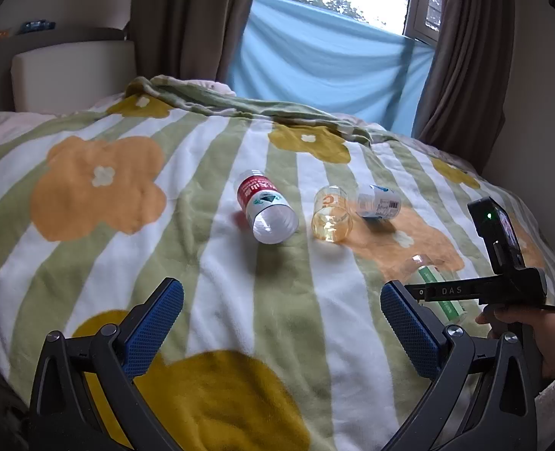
Depth to the point at <252, 237>, please.
Answer: The camera sees the point at <252, 237> at a depth of 0.327 m.
Give me the depth of the point at <178, 67>.
Answer: Looking through the camera, the point at <178, 67> is about 0.809 m away.
Estimate, in the real 3D scene, the distance from the point at <252, 237> to the point at <283, 169>.
Answer: The Euclidean distance from the point at <252, 237> to the point at <283, 169> measures 0.228 m.
